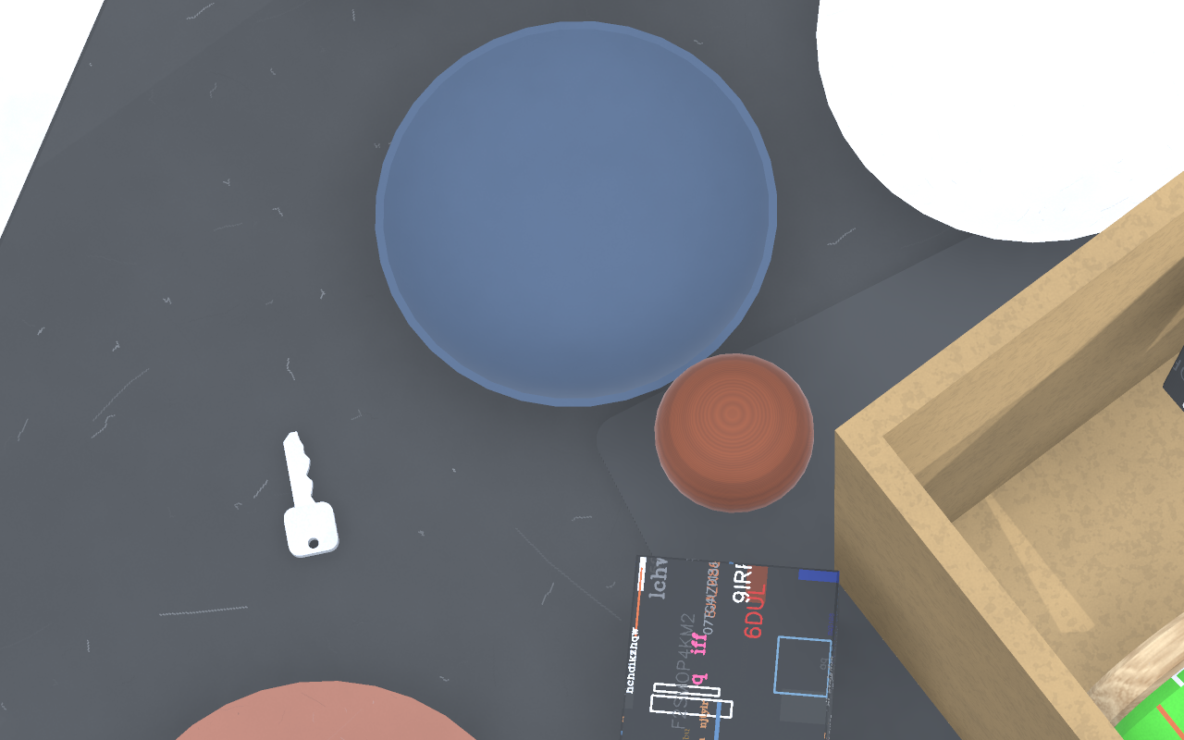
Check whether the key at (x=305, y=510) lies at a greater depth than the spot at pixel (x=1119, y=242). Write 1 for yes and 0 for no.
Answer: 1
Check whether the bowl at (x=575, y=214) lies at a greater depth than the spot at pixel (x=1158, y=213). Write 1 for yes and 0 for no.
Answer: 1
Check whether the spot at pixel (x=882, y=449) lies at a greater depth than the spot at pixel (x=955, y=128). Write 1 for yes and 0 for no.
Answer: 0
Check whether the spot at pixel (x=1016, y=347) lies at a greater depth than the spot at pixel (x=537, y=264). Write 1 for yes and 0 for no.
Answer: 0
I'd like the distance from the camera to the ball at (x=733, y=433). Answer in meters. Number only.
Answer: 1.39
The spot at pixel (x=527, y=410): more than 1 m from the lens or not? Write 1 for yes and 0 for no.
Answer: 1
